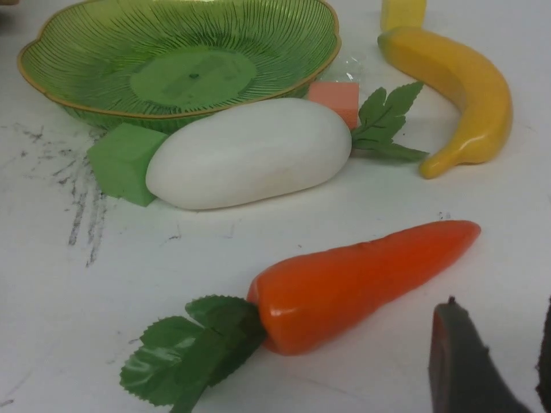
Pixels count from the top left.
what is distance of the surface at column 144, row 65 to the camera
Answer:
Around 46.7 centimetres.
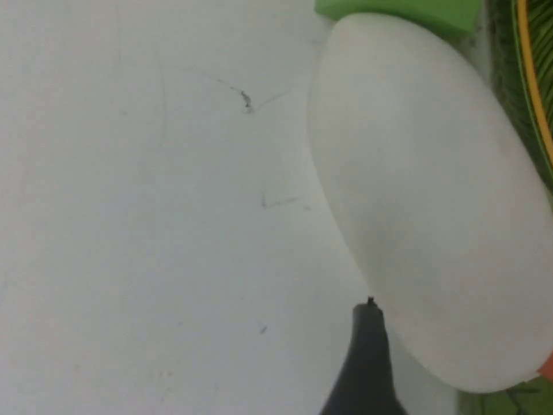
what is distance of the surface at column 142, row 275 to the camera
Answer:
Around 15.4 centimetres.
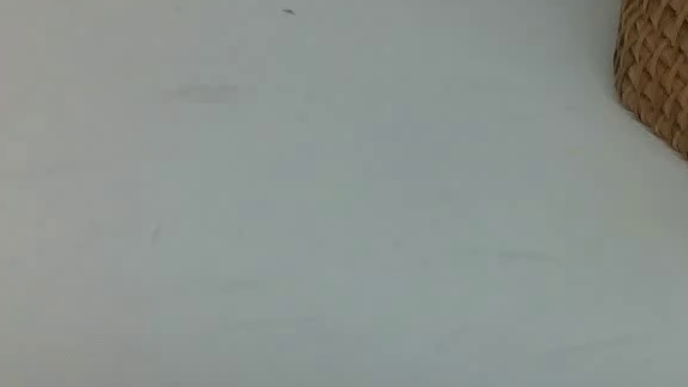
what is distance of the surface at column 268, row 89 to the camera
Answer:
Around 35.5 centimetres.
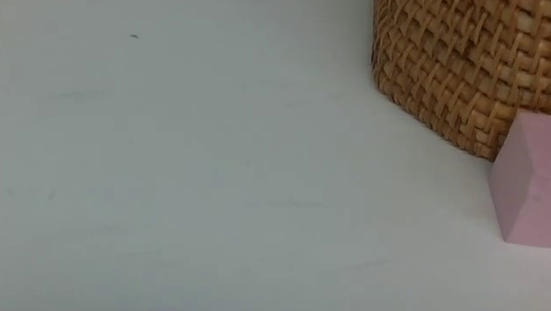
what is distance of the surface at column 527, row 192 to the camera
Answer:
Around 29.1 centimetres.
